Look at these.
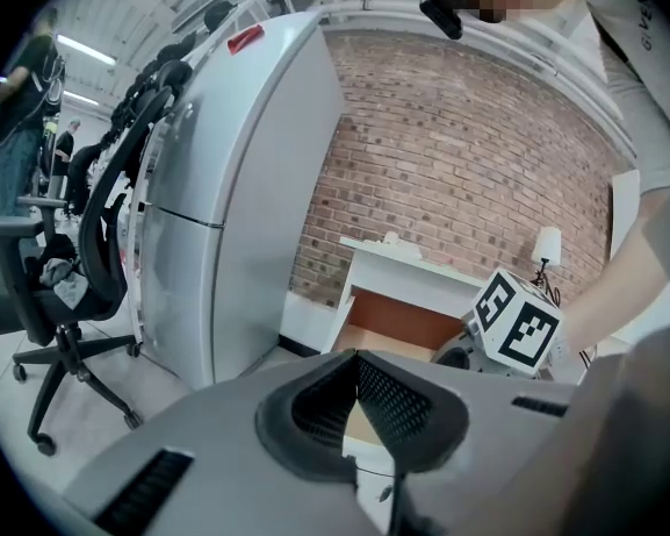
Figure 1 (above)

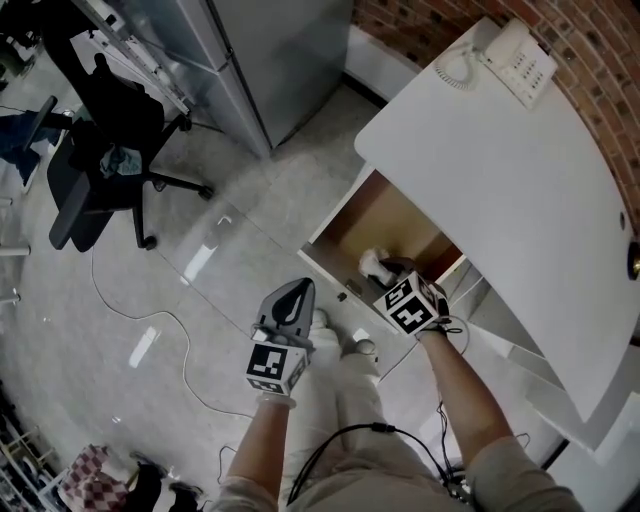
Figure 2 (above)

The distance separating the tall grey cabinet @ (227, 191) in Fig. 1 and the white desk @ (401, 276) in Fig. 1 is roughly forty-seven centimetres.
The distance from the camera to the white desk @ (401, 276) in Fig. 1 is thirty-three centimetres.
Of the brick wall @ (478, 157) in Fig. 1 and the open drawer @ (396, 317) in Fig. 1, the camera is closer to the open drawer.
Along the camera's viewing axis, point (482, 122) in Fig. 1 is sixty-two centimetres out.
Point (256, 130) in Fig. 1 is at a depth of thirty-nine centimetres.
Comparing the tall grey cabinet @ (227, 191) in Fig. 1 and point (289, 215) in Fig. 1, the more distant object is point (289, 215) in Fig. 1.
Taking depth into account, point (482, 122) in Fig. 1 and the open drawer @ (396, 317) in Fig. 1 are one hundred twenty centimetres apart.
